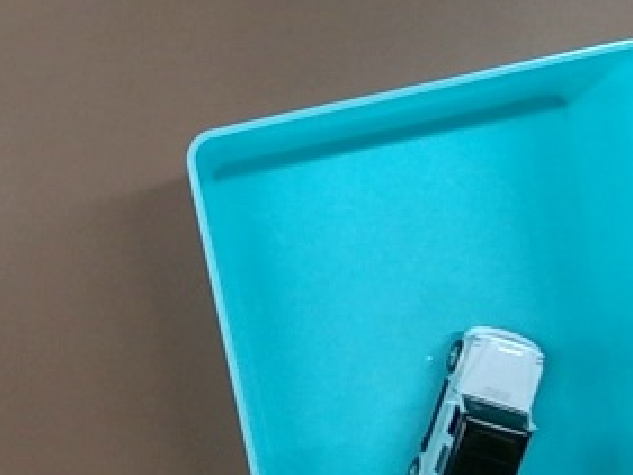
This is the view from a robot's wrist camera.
Estimate the camera's range to the spot at column 465, row 25.
A) 116.2 centimeters B) 56.5 centimeters
B) 56.5 centimeters
How long would a straight line from the spot at column 530, row 91 to the spot at column 282, row 280 be?
A) 18.1 centimeters B) 12.2 centimeters
A) 18.1 centimeters
Need depth of the spot at column 282, row 280 from the camera.
A) 34.3 centimeters B) 55.7 centimeters C) 21.2 centimeters D) 13.0 centimeters
B) 55.7 centimeters
How far is the spot at column 573, row 417 from me, looking through this camera?
A) 15.5 centimeters B) 58.0 centimeters C) 30.0 centimeters
B) 58.0 centimeters
How long would a straight line from the spot at column 480, row 127 to the spot at column 190, row 271 be?
A) 20.0 centimeters B) 13.0 centimeters
A) 20.0 centimeters
How far off is the spot at column 404, row 415 from whoever took this picture?
A) 56.9 centimeters B) 34.8 centimeters
A) 56.9 centimeters
The spot at column 190, row 271 is how far from the camera?
A) 27.6 centimeters B) 55.1 centimeters
B) 55.1 centimeters
